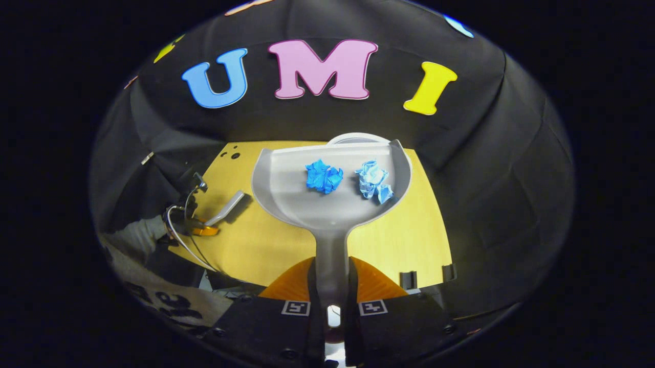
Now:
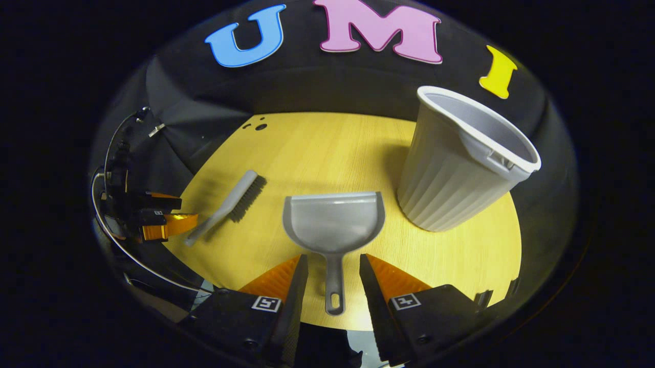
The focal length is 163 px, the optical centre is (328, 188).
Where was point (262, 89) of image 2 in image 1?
[233, 124]
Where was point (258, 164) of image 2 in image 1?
[241, 186]
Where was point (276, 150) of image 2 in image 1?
[249, 175]
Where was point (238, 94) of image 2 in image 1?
[214, 127]
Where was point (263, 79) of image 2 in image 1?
[234, 117]
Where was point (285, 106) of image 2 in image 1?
[252, 136]
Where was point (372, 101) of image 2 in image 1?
[317, 130]
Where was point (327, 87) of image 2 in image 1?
[283, 122]
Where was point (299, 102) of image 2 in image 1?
[262, 134]
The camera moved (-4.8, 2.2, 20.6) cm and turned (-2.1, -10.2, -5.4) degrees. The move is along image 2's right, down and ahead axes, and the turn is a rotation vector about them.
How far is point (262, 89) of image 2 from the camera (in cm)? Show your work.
In image 1: (233, 124)
Lens distortion: too large to triangulate
Depth by eye ≈ 48.7 cm
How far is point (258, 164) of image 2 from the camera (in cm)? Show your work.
In image 1: (241, 186)
Lens distortion: too large to triangulate
Depth by eye ≈ 42.2 cm
